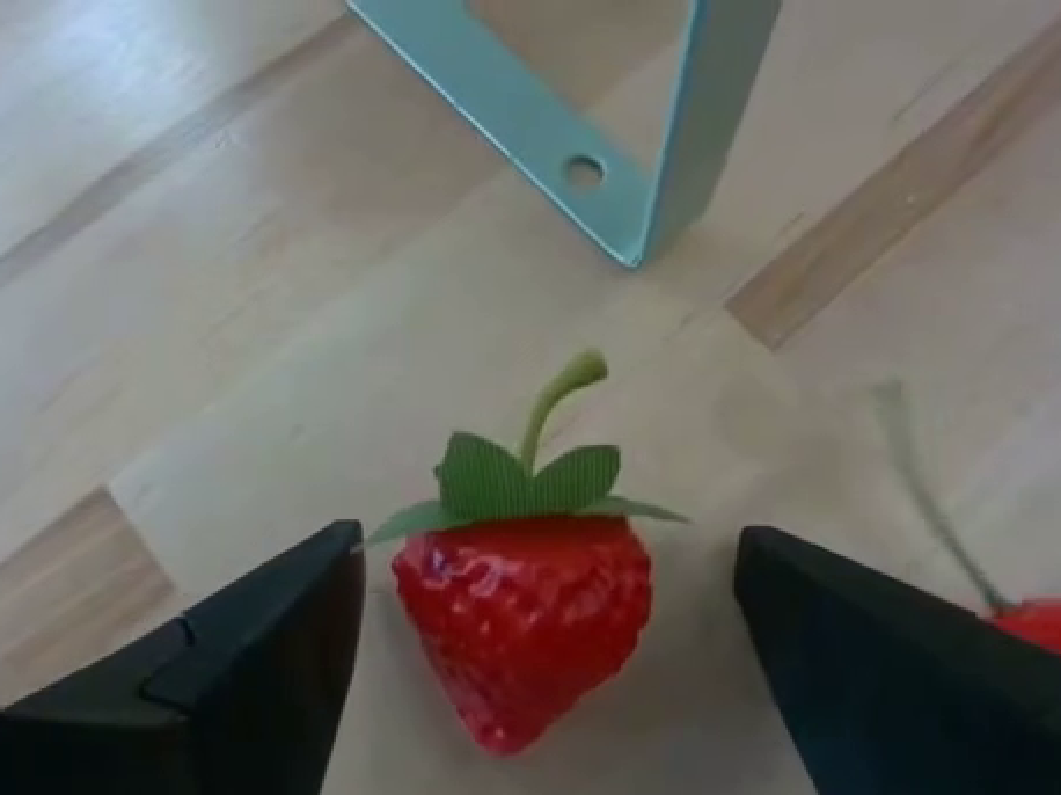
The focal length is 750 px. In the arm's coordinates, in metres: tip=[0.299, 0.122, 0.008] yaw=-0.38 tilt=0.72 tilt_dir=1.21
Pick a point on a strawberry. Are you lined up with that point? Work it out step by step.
Strawberry: pixel (524, 608)
Spot straight below the gripper: (555, 554)
Offset right in the image ≈ -0.005 m
Offset up in the image ≈ -0.011 m
Image right, in the arm's axes = (cos(yaw), sin(yaw)) = (cos(-0.38), sin(-0.38)) = (0.929, -0.371)
Image up, in the arm's axes = (-sin(yaw), cos(yaw)) = (0.371, 0.929)
Move = offset right × image right + offset up × image up = -0.005 × (0.929, -0.371) + (-0.011) × (0.371, 0.929) = (-0.009, -0.008) m
Target = tip + move = (0.299, 0.122) + (-0.009, -0.008) = (0.290, 0.114) m
Length of the move = √((-0.009)² + (-0.008)²) = 0.012 m
Lined up (within 0.02 m)? 0.012 < 0.02, so yes
